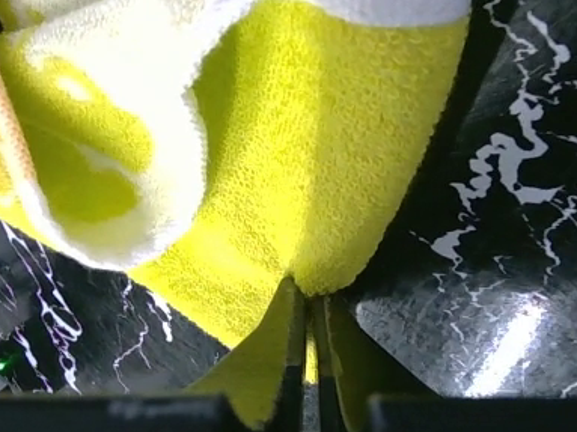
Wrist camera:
Does the towel at column 207, row 91 lie on the left-hand or right-hand side of the gripper?
Left
fingertips to the towel at column 207, row 91, forward component along the tool axis only, in millimetres?
9 mm
